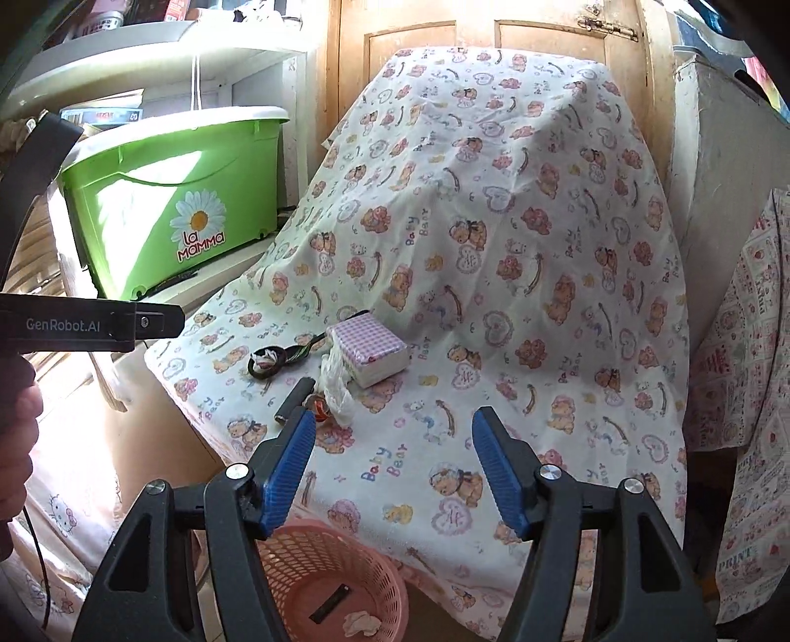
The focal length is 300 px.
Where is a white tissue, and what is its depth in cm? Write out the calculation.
Position in the image: (333, 378)
Edges: (319, 392), (347, 382)
Apparent size = sqrt((347 - 319)^2 + (392 - 382)^2) = 30 px
Physical size: about 2.4 cm
Depth = focal length * physical size / apparent size = 300 * 2.4 / 30 = 24.0 cm
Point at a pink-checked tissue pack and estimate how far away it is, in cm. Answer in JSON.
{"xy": [374, 355], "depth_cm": 26.0}
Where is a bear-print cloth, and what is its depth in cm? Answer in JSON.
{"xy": [484, 201], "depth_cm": 26.3}
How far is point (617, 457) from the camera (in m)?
0.188
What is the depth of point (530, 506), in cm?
6.3
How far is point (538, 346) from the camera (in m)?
0.275
